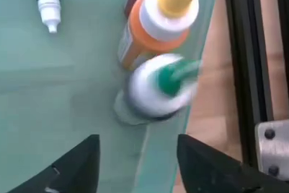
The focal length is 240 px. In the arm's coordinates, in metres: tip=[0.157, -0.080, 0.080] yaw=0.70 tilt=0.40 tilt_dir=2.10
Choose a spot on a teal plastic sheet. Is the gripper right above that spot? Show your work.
Teal plastic sheet: at (0, 108)
Where the gripper would land: (125, 132)
Gap right in the image ≈ -0.105 m
Gap up in the image ≈ 0.020 m
Image right, in the arm's axes = (cos(yaw), sin(yaw)) = (cos(0.70), sin(0.70)) = (0.765, 0.644)
Image up, in the arm's axes = (-sin(yaw), cos(yaw)) = (-0.644, 0.765)
Move = gap right × image right + gap up × image up = -0.105 × (0.765, 0.644) + 0.020 × (-0.644, 0.765) = (-0.093, -0.052) m
New position = tip + move = (0.157, -0.080) + (-0.093, -0.052) = (0.064, -0.132) m
Distance to move = √((-0.093)² + (-0.052)²) = 0.107 m
Lined up (within 0.02 m)? 0.107 ≥ 0.02, so no
